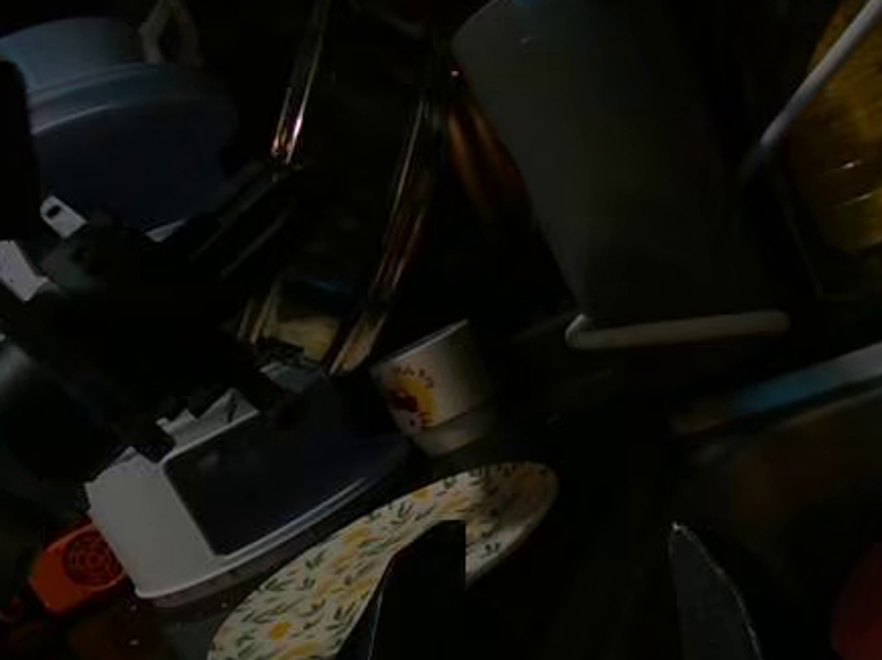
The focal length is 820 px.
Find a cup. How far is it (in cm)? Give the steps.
Location: (437, 388)
Opposite edges: (393, 417), (486, 371)
Size in the image = √((486 − 393)² + (417 − 371)²) = 104 px
True size ≈ 7.4 cm
Depth = focal length × true size ÷ size in the image = 820 × 7.4 ÷ 104 = 58.3 cm
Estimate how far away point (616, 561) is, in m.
0.344
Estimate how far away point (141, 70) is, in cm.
50.6
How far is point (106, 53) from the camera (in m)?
0.507
